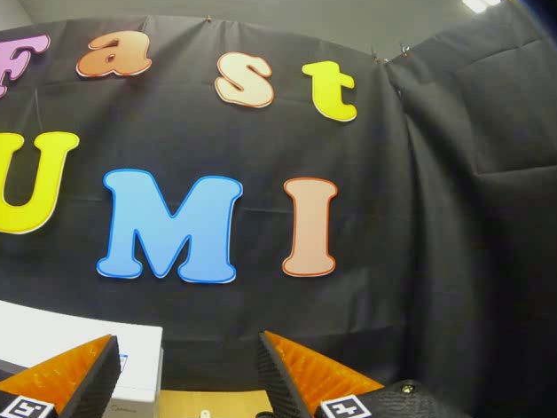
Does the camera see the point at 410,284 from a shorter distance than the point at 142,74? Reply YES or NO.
NO
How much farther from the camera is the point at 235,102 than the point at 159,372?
approximately 15.8 in
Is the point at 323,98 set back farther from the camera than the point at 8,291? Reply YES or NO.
YES
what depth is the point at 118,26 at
approximately 25.4 in
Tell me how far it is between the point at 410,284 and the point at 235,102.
approximately 32.8 in
